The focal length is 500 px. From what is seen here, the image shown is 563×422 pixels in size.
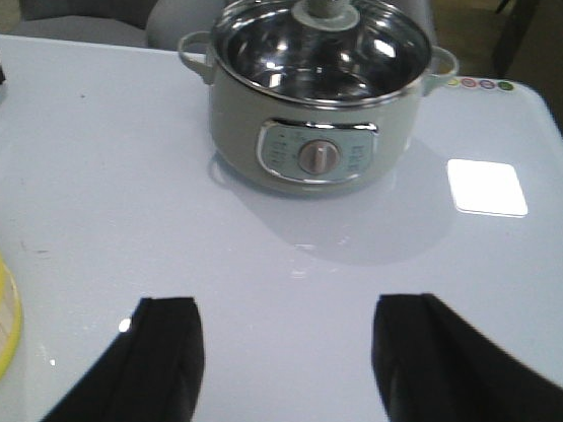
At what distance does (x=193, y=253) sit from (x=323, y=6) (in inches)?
11.11

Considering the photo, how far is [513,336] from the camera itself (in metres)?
0.478

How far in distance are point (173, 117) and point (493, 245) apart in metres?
0.421

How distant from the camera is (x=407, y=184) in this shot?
60.8 centimetres

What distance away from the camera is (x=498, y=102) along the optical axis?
74.1 centimetres

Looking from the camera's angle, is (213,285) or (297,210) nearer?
(213,285)

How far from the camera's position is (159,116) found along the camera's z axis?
658 millimetres

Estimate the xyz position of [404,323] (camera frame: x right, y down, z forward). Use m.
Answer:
(0.025, 0.023, 0.102)

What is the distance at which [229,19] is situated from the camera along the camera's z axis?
0.548 m

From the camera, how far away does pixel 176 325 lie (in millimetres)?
101

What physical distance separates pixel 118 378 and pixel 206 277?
41.2 centimetres

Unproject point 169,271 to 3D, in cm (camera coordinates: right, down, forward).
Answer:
(-11.0, 6.0, 49.4)

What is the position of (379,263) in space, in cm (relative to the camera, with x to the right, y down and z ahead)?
(10.2, 5.4, 52.3)

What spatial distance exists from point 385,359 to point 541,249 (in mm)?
527

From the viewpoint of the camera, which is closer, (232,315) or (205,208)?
(232,315)

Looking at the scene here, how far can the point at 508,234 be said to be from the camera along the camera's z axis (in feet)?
1.856

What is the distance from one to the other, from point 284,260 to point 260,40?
23.1 centimetres

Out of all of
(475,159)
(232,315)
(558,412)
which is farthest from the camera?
(475,159)

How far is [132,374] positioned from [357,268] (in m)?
0.443

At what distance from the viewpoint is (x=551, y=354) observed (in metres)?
0.469

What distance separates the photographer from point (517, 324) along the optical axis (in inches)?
19.21

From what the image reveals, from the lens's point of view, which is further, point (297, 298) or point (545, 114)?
point (545, 114)

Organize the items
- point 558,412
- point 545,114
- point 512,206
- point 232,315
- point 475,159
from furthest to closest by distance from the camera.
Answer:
point 545,114
point 475,159
point 512,206
point 232,315
point 558,412
